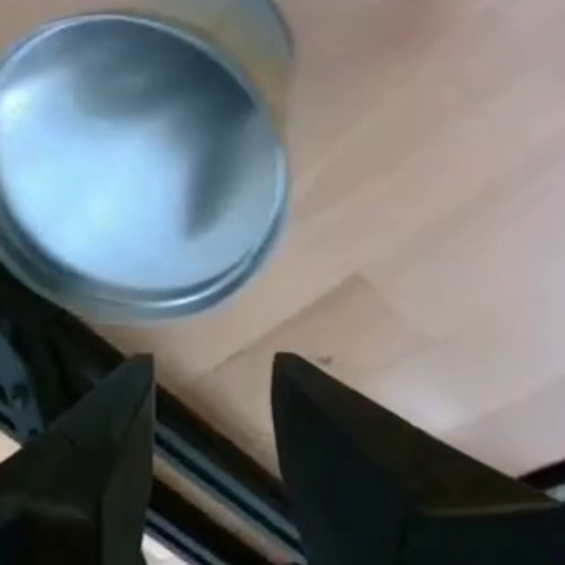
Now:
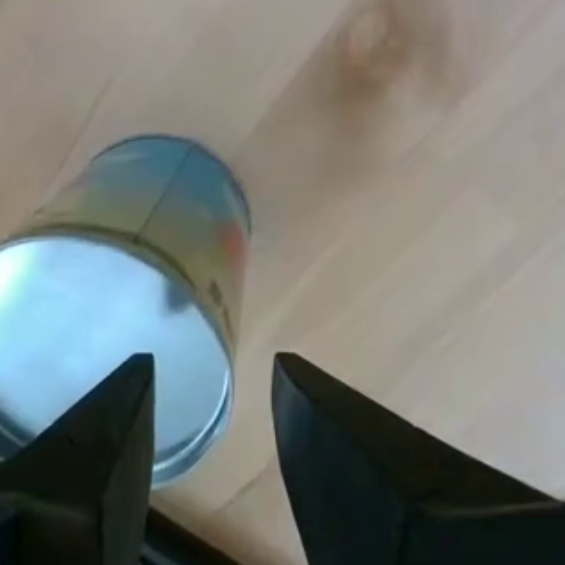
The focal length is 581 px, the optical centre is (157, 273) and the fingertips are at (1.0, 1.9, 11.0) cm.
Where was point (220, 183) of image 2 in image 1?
[272, 23]
